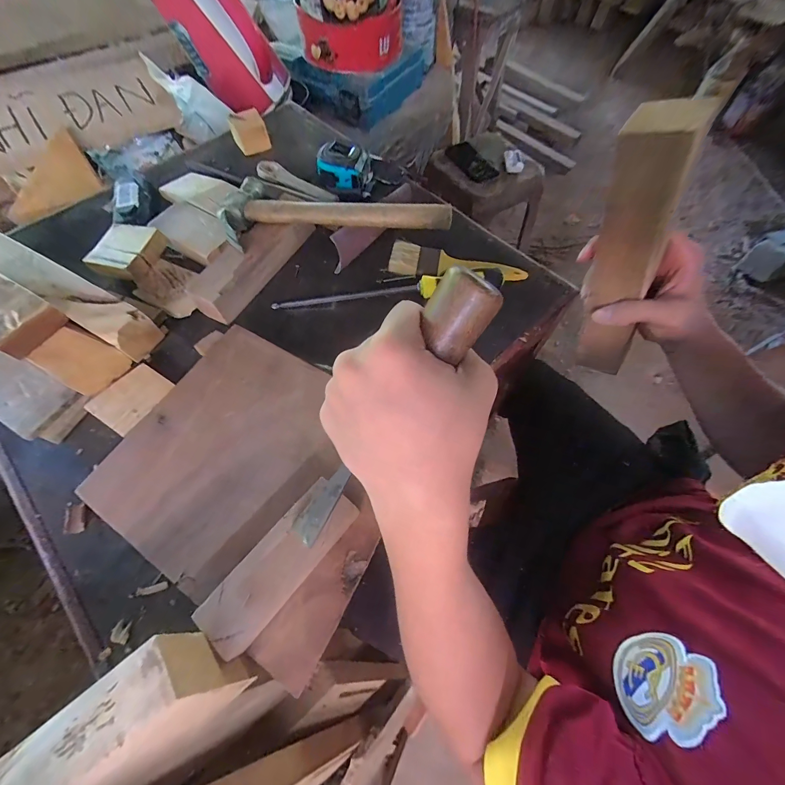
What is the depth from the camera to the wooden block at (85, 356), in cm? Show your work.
Edges: (27, 357), (132, 365)
Actual size across the line of sight ≈ 10.9 cm
Size in pixels = √((132 − 27)² + (365 − 357)²) = 105 px
Focal length ≈ 350 px
Distance = focal length × actual size / size in pixels = 350 × 10.9 / 105 = 36.3 cm
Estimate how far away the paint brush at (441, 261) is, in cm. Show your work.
Edges: (392, 245), (528, 277)
Actual size across the line of sight ≈ 18.5 cm
Size in pixels = √((528 − 392)² + (277 − 245)²) = 140 px
Distance = focal length × actual size / size in pixels = 350 × 18.5 / 140 = 46.2 cm
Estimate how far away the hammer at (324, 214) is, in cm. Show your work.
Edges: (224, 230), (451, 208)
Actual size across the line of sight ≈ 28.8 cm
Size in pixels = √((451 − 224)² + (230 − 208)²) = 228 px
Distance = focal length × actual size / size in pixels = 350 × 28.8 / 228 = 44.2 cm
